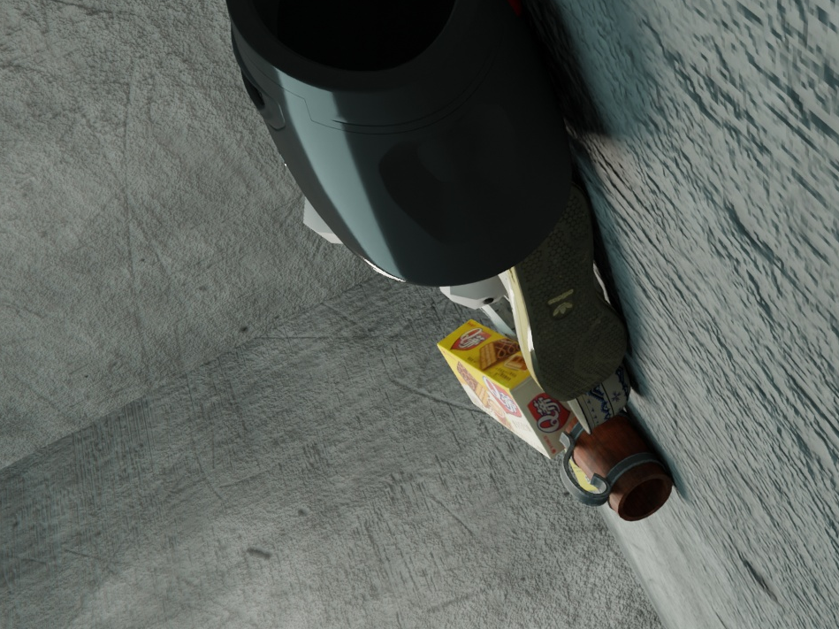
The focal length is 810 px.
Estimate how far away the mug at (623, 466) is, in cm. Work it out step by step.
Endpoints: (562, 479), (673, 480)
Physical size ~ 11.9 cm
Size in the image = sqrt((673 - 562)**2 + (480 - 479)**2) = 111 px
Depth = focal length * physical size / size in the image = 810 * 11.9 / 111 = 86.8 cm
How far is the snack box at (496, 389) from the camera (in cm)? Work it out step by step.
Endpoints: (459, 326), (559, 455)
Physical size ~ 20.4 cm
Size in the image = sqrt((559 - 459)**2 + (455 - 326)**2) = 163 px
Depth = focal length * physical size / size in the image = 810 * 20.4 / 163 = 101.4 cm
